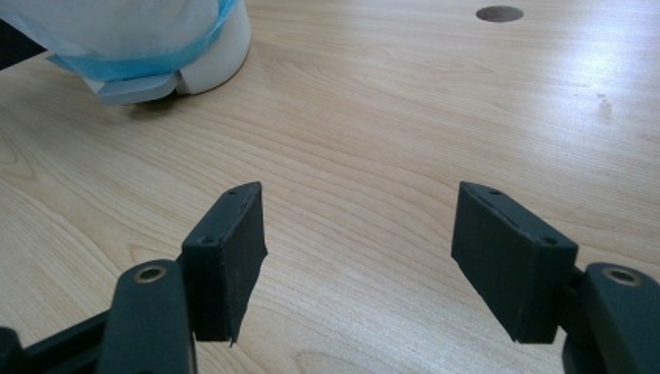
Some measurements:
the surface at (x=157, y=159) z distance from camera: 26.9 cm
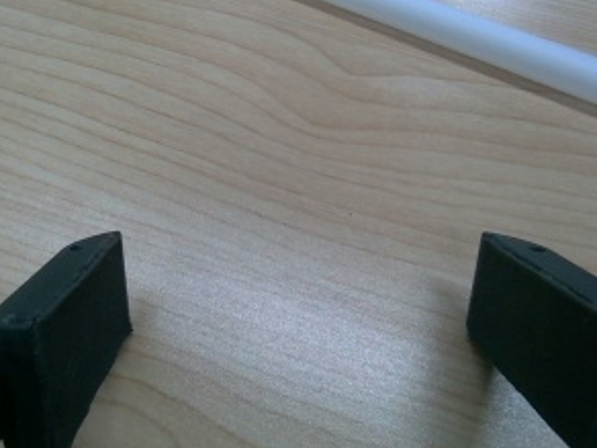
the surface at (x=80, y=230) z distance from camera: 11.0 cm
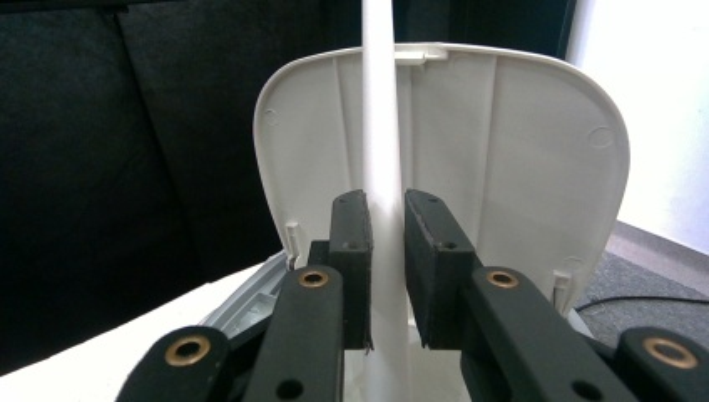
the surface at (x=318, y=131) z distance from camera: 18.1 cm
